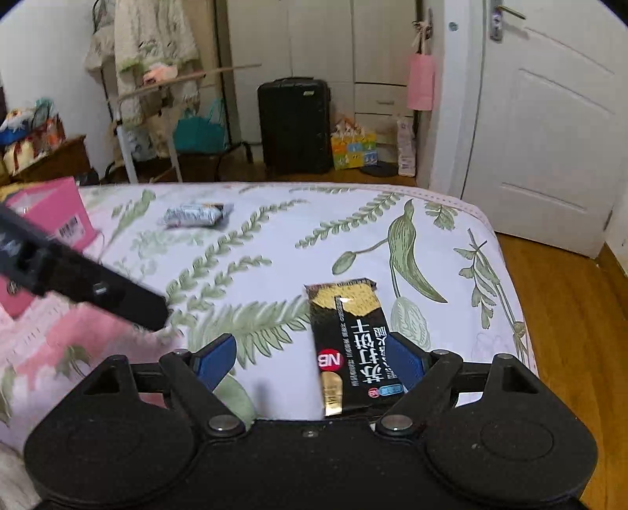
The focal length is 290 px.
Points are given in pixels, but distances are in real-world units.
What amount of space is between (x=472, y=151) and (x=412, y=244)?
3.085 ft

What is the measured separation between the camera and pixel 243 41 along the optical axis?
1256 mm

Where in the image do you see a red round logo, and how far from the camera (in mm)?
(329,360), 182 mm

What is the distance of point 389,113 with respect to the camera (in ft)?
4.84

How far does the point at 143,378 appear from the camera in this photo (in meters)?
0.08

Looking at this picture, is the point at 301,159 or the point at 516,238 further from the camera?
the point at 301,159

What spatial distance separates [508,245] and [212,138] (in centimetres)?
163.5

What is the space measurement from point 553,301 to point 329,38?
166.0 centimetres

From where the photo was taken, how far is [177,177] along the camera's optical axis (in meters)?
1.38

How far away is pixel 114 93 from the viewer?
1.42 metres

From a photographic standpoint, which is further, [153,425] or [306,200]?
[306,200]

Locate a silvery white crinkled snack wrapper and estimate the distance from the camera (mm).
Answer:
[194, 215], 345 mm

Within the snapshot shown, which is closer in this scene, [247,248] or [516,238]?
[247,248]

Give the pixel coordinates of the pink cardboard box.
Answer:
(51, 212)

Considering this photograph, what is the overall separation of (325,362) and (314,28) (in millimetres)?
1719

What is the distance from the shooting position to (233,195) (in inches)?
16.85

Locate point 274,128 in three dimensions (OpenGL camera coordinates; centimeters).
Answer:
(-19.7, 77.1, -143.1)

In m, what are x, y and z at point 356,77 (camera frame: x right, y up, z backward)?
(0.256, 1.089, -1.367)

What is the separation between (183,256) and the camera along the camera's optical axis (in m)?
0.31

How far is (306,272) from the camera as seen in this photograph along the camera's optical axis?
27.2cm
